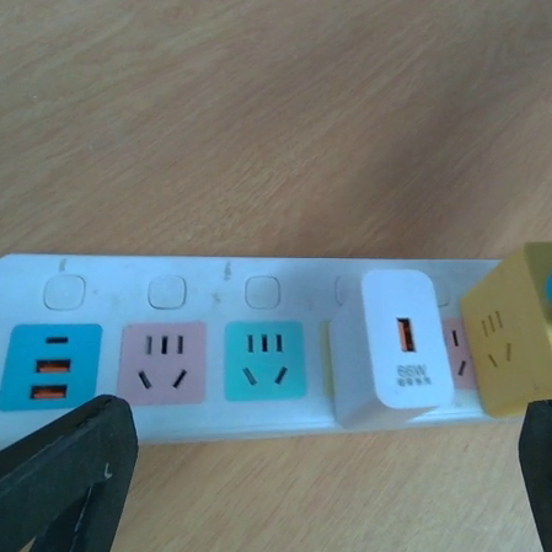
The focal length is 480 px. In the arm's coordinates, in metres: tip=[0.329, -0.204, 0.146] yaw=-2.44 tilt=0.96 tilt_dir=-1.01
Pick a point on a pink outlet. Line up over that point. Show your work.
Pink outlet: at (164, 355)
Where the gripper would land: (268, 471)
Gap right in the picture ≈ -0.048 m
Gap up in the picture ≈ 0.039 m
Picture right, in the arm's axes = (cos(yaw), sin(yaw)) = (cos(-2.44), sin(-2.44)) = (-0.764, -0.645)
Picture up, in the arm's axes = (-sin(yaw), cos(yaw)) = (0.645, -0.764)
Move = gap right × picture right + gap up × picture up = -0.048 × (-0.764, -0.645) + 0.039 × (0.645, -0.764) = (0.062, 0.001) m
New position = tip + move = (0.329, -0.204) + (0.062, 0.001) = (0.391, -0.203) m
Distance to move = √(0.062² + 0.001²) = 0.062 m
Lined up before the move (within 0.02 m)? 0.062 ≥ 0.02, so no
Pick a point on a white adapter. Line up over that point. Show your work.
White adapter: at (391, 363)
Where the gripper would land: (268, 471)
Gap right in the picture ≈ 0.032 m
Gap up in the picture ≈ 0.029 m
Picture right, in the arm's axes = (cos(yaw), sin(yaw)) = (cos(-2.44), sin(-2.44)) = (-0.764, -0.645)
Picture up, in the arm's axes = (-sin(yaw), cos(yaw)) = (0.645, -0.764)
Move = gap right × picture right + gap up × picture up = 0.032 × (-0.764, -0.645) + 0.029 × (0.645, -0.764) = (-0.006, -0.043) m
New position = tip + move = (0.329, -0.204) + (-0.006, -0.043) = (0.323, -0.247) m
Distance to move = √((-0.006)² + (-0.043)²) = 0.043 m
Lined up before the move (within 0.02 m)? 0.043 ≥ 0.02, so no
